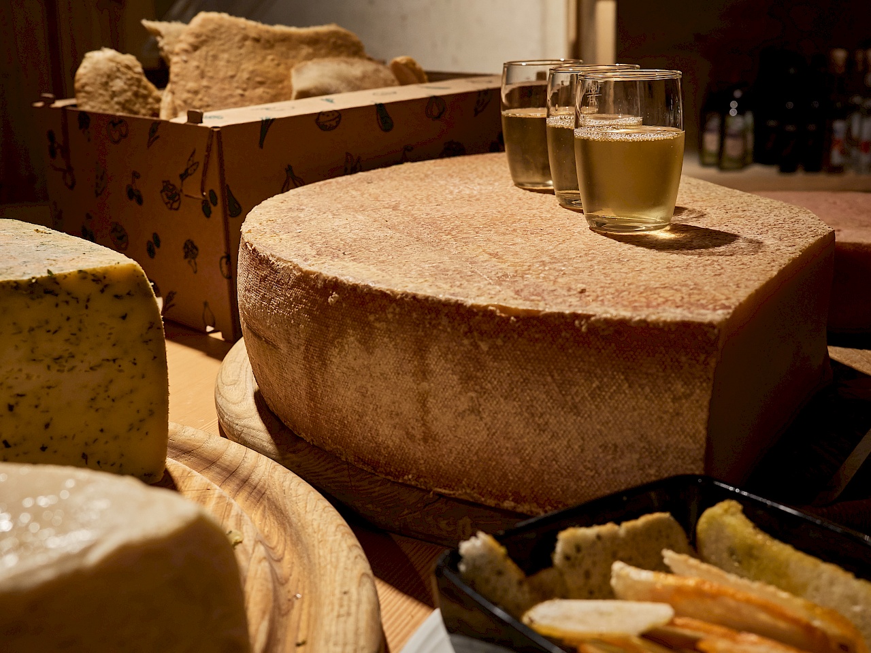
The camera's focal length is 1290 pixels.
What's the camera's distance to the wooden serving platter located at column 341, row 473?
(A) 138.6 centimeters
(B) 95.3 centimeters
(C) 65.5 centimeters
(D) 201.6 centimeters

C

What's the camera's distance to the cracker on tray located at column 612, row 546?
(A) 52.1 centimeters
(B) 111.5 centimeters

A

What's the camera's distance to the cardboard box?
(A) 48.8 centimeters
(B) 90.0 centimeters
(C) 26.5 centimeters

B

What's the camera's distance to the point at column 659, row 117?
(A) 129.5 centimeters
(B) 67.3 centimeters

B

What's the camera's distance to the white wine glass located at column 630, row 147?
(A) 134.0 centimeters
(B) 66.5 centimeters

B

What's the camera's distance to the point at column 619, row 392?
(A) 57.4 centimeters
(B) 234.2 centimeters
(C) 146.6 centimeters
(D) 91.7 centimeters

A

